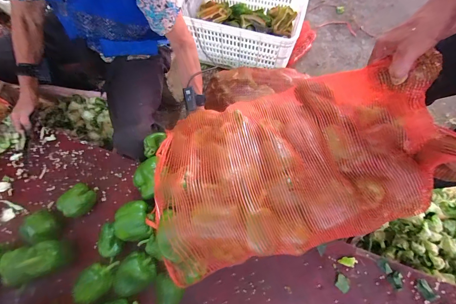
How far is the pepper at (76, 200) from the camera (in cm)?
68.7
